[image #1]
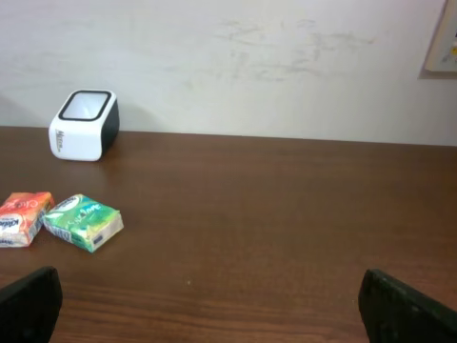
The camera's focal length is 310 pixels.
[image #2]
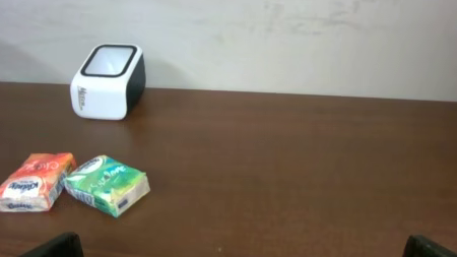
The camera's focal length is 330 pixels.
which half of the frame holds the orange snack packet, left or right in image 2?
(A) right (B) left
B
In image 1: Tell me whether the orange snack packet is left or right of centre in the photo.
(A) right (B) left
B
